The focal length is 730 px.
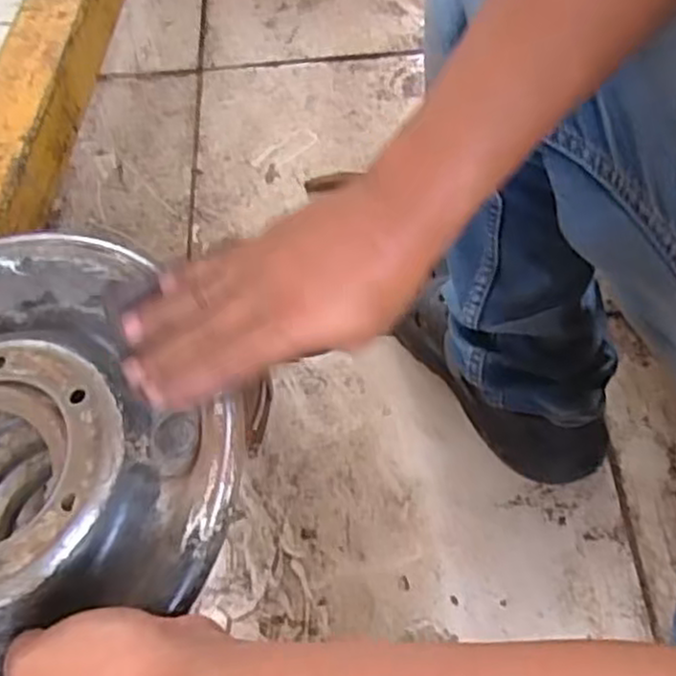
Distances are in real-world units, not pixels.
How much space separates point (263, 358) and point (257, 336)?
0.43 inches

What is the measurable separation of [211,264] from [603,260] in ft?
0.760

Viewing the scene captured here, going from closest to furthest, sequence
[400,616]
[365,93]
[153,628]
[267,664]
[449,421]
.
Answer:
1. [267,664]
2. [153,628]
3. [400,616]
4. [449,421]
5. [365,93]

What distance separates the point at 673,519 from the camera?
65.3cm

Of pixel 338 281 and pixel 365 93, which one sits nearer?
pixel 338 281

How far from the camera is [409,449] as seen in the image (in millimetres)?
691

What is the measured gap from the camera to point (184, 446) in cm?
38.9

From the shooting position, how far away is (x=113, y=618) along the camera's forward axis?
31.6 cm

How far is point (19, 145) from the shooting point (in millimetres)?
660

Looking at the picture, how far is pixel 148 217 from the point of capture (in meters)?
0.830

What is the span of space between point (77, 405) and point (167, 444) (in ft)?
0.174

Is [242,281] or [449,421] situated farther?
[449,421]

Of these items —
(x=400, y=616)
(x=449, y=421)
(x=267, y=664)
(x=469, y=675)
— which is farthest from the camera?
(x=449, y=421)

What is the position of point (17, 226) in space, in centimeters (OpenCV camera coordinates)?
(-28.6, -10.1, 64.5)

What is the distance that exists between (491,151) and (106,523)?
0.259 metres

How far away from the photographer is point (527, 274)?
1.752ft

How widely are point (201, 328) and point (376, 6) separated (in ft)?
2.504

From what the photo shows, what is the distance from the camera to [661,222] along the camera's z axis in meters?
0.374

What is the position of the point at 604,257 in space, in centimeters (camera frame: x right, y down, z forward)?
(15.8, -4.9, 43.3)

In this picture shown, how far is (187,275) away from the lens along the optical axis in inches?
15.26

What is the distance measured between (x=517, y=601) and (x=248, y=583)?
228 millimetres

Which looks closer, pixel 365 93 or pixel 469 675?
pixel 469 675

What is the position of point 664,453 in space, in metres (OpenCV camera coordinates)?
(0.297, 0.103, 0.679)
